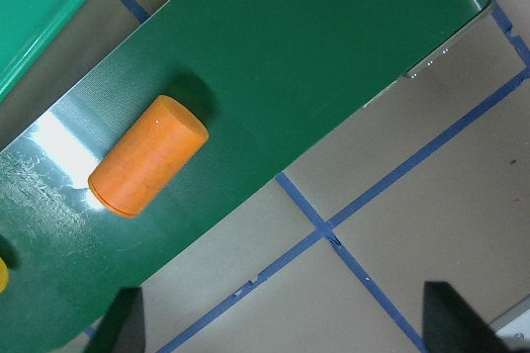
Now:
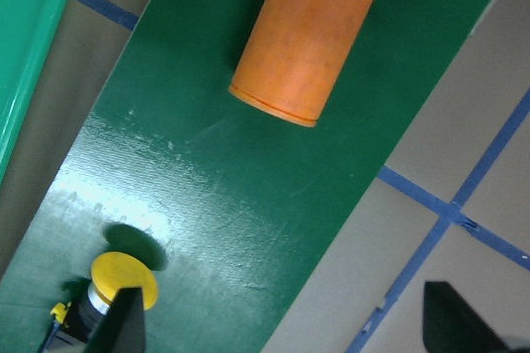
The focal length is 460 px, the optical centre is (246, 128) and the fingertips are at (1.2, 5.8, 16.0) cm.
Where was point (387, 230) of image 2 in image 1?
[274, 227]
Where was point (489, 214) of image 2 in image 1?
[353, 238]
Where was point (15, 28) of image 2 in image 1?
out of view
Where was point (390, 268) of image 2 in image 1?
[268, 255]
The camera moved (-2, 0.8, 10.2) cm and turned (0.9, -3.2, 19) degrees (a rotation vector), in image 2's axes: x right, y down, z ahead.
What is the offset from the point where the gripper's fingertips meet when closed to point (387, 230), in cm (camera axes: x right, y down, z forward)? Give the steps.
In image 1: (274, 227)
Lens distortion: small
Corrected for the turn = (274, 227) rotated by (-0.9, 3.2, -19) degrees = (332, 216)
Parallax in x = 332 − 387 = -55 px
Pixels from centre = 332 − 246 = 86 px
Depth = (focal length × move right − pixels from centre × move ahead) ÷ parallax = (460 × (-2) − 86 × 10.2) ÷ (-55) = (-920 − 877.2) ÷ (-55) = -1797.2 ÷ (-55) = 32.7 cm
Right of the camera = (x − centre x) × depth ÷ focal length = (387 − 246) × 32.7 ÷ 460 = 10.0 cm
Down from the camera = (y − centre y) × depth ÷ focal length = (230 − 128) × 32.7 ÷ 460 = 7.3 cm
From the fingertips = (right, down, depth) − fingertips = (10.0, 7.3, 32.7) − (1.2, 5.8, 16.0) = (8.8, 1.5, 16.7) cm
If I closed now, would that point be between the fingertips? no
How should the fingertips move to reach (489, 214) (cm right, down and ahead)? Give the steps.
In image 1: (353, 238)
Lens distortion: small
Corrected for the turn = (353, 238) rotated by (-0.9, 3.2, -19) degrees = (412, 201)
Parallax in x = 412 − 489 = -77 px
Pixels from centre = 412 − 246 = 166 px
Depth = (focal length × move right − pixels from centre × move ahead) ÷ parallax = (460 × (-2) − 166 × 10.2) ÷ (-77) = (-920 − 1693.2) ÷ (-77) = -2613.2 ÷ (-77) = 33.9 cm
Right of the camera = (x − centre x) × depth ÷ focal length = (489 − 246) × 33.9 ÷ 460 = 17.9 cm
Down from the camera = (y − centre y) × depth ÷ focal length = (214 − 128) × 33.9 ÷ 460 = 6.3 cm
From the fingertips = (right, down, depth) − fingertips = (17.9, 6.3, 33.9) − (1.2, 5.8, 16.0) = (16.7, 0.5, 17.9) cm
If I closed now, would that point be between the fingertips? no
